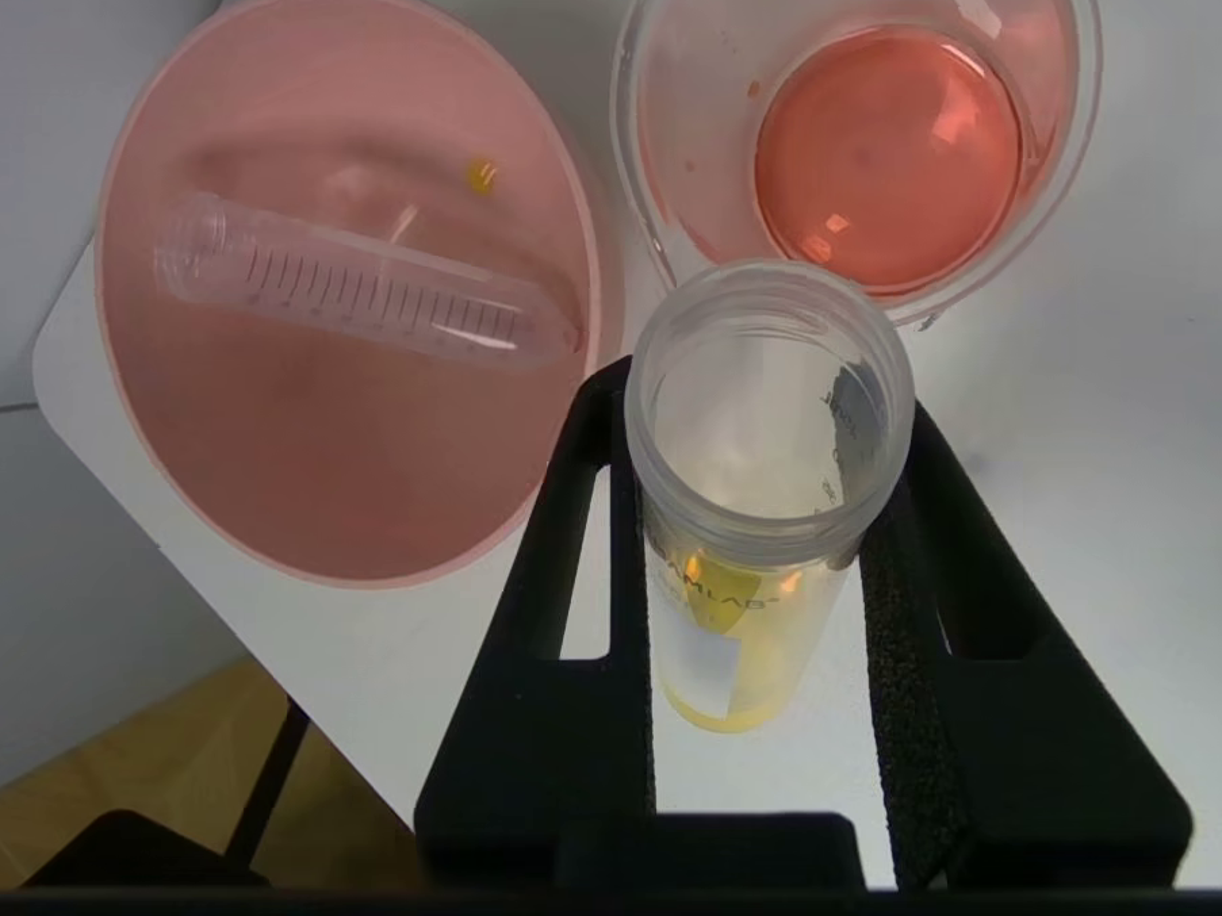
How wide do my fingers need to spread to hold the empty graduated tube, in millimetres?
Best guess: 29 mm.

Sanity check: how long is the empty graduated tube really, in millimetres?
That's around 116 mm.

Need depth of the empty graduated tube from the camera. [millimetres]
Roughly 249 mm.

